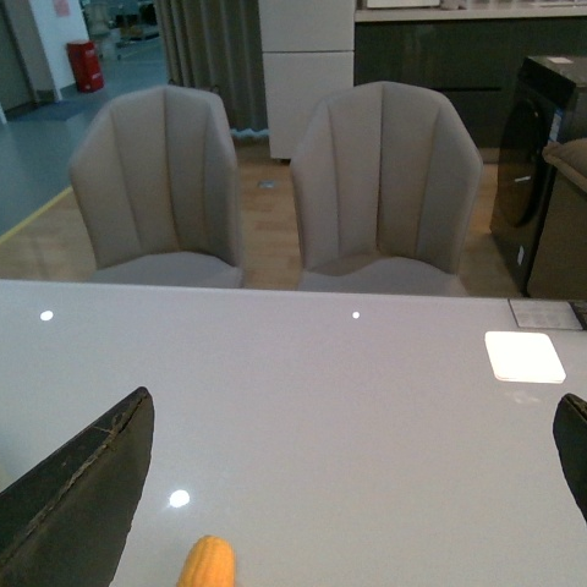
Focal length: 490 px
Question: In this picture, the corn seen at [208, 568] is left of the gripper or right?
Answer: I'm going with left.

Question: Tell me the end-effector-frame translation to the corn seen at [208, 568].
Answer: Move 88 mm to the left, 292 mm down and 140 mm forward.

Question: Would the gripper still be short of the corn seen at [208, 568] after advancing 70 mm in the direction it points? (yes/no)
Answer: yes

